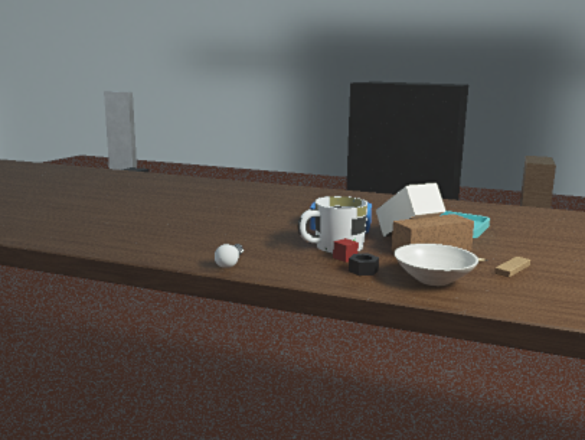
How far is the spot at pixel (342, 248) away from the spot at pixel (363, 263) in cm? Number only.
5.6
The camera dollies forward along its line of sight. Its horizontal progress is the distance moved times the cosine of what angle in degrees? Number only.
15
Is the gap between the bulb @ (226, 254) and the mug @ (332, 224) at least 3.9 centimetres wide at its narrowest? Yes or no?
Yes
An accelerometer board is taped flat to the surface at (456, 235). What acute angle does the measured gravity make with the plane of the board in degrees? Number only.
0
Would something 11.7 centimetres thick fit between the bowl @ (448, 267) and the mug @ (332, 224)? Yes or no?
No
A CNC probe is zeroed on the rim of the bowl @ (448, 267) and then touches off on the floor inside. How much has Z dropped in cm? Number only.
2.6
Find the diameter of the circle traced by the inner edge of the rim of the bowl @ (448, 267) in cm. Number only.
9.0
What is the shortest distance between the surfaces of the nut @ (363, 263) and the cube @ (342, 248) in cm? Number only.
1.7
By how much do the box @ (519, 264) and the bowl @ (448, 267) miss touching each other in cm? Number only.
4.2
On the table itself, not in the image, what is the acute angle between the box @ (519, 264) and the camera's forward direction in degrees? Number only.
45
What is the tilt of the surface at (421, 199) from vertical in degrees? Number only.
35
